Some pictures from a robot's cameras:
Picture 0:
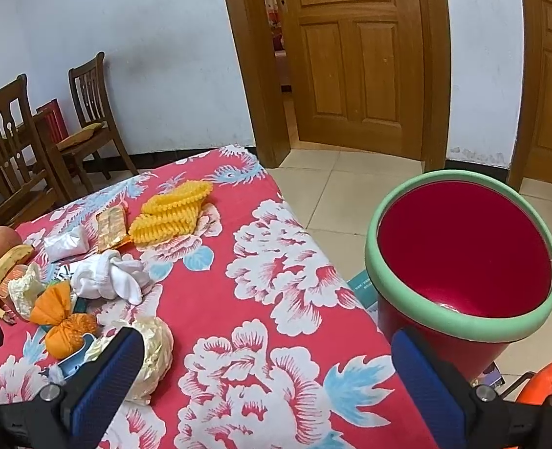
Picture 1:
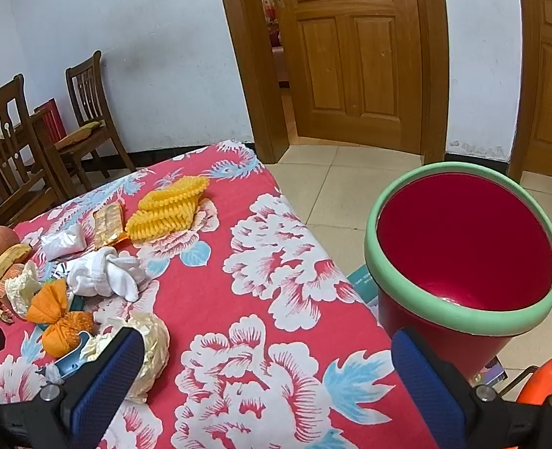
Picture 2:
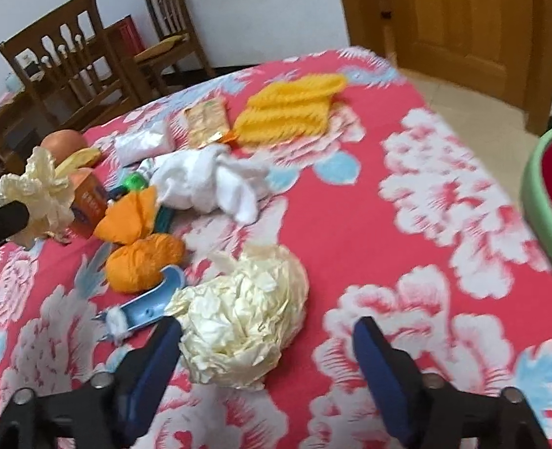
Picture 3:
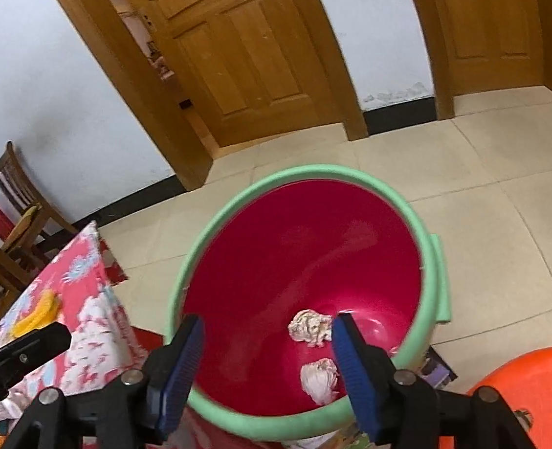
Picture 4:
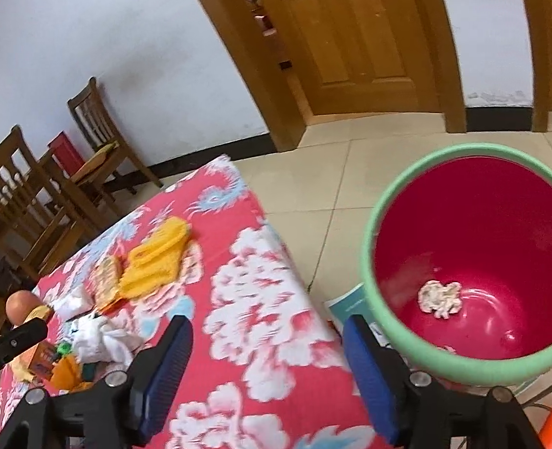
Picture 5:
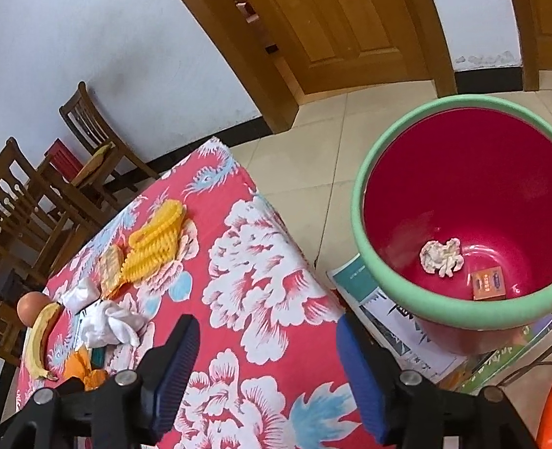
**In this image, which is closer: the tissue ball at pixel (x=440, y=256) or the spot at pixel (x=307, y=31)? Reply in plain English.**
Between the tissue ball at pixel (x=440, y=256) and the spot at pixel (x=307, y=31), the one closer to the camera is the tissue ball at pixel (x=440, y=256).

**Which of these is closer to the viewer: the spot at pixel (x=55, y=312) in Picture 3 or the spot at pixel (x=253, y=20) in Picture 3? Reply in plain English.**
Between the spot at pixel (x=55, y=312) in Picture 3 and the spot at pixel (x=253, y=20) in Picture 3, the lens is nearest to the spot at pixel (x=55, y=312) in Picture 3.

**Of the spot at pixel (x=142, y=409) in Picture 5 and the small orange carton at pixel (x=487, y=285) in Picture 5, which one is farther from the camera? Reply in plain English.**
Between the small orange carton at pixel (x=487, y=285) in Picture 5 and the spot at pixel (x=142, y=409) in Picture 5, the one lying at greater depth is the small orange carton at pixel (x=487, y=285) in Picture 5.

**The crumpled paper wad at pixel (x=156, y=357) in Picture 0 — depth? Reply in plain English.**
The crumpled paper wad at pixel (x=156, y=357) in Picture 0 sits 0.178m from the camera.

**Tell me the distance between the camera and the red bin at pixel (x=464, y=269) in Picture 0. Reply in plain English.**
The red bin at pixel (x=464, y=269) in Picture 0 lies at roughly 0.417m from the camera.

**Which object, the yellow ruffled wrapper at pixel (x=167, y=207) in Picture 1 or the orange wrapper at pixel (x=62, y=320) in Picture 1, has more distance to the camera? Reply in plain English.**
Seen from the camera, of the yellow ruffled wrapper at pixel (x=167, y=207) in Picture 1 and the orange wrapper at pixel (x=62, y=320) in Picture 1 the further one is the yellow ruffled wrapper.

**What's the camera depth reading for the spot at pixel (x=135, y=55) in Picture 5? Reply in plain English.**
Along the camera's viewing axis, the spot at pixel (x=135, y=55) in Picture 5 is 1.318m out.

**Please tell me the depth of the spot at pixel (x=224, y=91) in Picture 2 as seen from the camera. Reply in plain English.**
The range from the camera to the spot at pixel (x=224, y=91) in Picture 2 is 0.374m.

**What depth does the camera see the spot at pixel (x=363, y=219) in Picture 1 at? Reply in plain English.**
The spot at pixel (x=363, y=219) in Picture 1 sits 1.150m from the camera.

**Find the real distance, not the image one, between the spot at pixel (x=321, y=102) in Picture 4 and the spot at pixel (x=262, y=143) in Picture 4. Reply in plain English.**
Straight-line distance, the spot at pixel (x=321, y=102) in Picture 4 to the spot at pixel (x=262, y=143) in Picture 4: 0.435m.

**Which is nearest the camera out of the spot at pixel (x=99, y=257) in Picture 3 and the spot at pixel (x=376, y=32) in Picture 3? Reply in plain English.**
For the spot at pixel (x=99, y=257) in Picture 3 versus the spot at pixel (x=376, y=32) in Picture 3, closer to the camera is the spot at pixel (x=99, y=257) in Picture 3.

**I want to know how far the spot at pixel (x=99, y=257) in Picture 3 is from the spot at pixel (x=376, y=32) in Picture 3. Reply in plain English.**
Straight-line distance, the spot at pixel (x=99, y=257) in Picture 3 to the spot at pixel (x=376, y=32) in Picture 3: 1.184m.

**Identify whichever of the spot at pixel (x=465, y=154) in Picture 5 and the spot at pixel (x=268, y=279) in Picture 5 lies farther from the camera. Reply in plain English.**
Of the spot at pixel (x=465, y=154) in Picture 5 and the spot at pixel (x=268, y=279) in Picture 5, the camera is farther from the spot at pixel (x=465, y=154) in Picture 5.

